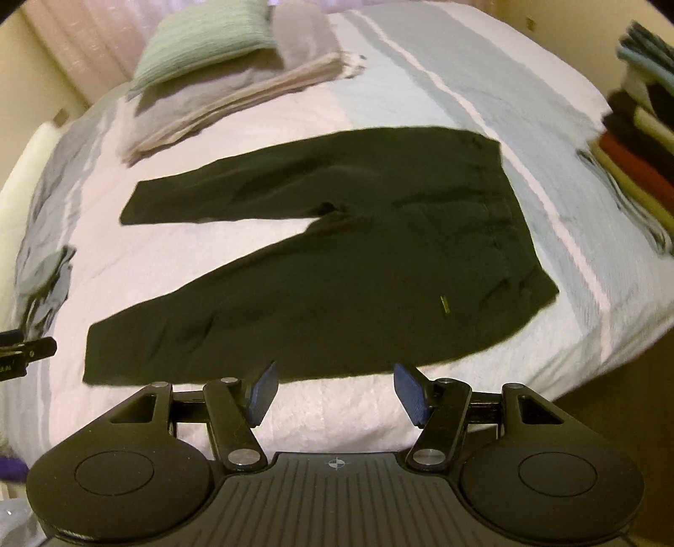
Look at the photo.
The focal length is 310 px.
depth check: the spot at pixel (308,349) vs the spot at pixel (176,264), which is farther The spot at pixel (176,264) is further.
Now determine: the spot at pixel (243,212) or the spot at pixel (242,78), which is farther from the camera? It's the spot at pixel (242,78).
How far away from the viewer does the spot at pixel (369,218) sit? The spot at pixel (369,218) sits about 47.1 centimeters away.
